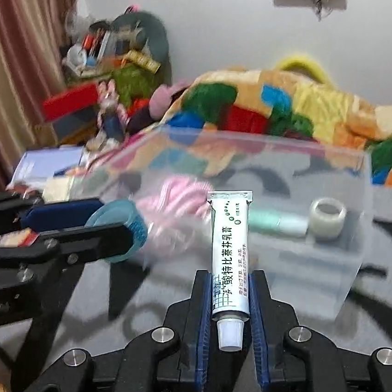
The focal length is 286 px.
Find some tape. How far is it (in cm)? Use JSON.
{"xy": [139, 230], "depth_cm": 16.0}
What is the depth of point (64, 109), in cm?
109.7
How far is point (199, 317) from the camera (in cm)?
8.8
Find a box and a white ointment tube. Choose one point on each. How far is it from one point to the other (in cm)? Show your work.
Box: pixel (363, 227), depth ≈ 18.4 cm
White ointment tube: pixel (230, 255), depth ≈ 12.3 cm
Gap across the image ≈ 9.5 cm
Depth gap = 18.4 - 12.3 = 6.1 cm
Straight-line distance = √(gap across the image² + depth gap²) = √(9.5² + 6.1²) = 11.3 cm
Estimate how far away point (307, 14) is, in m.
1.288
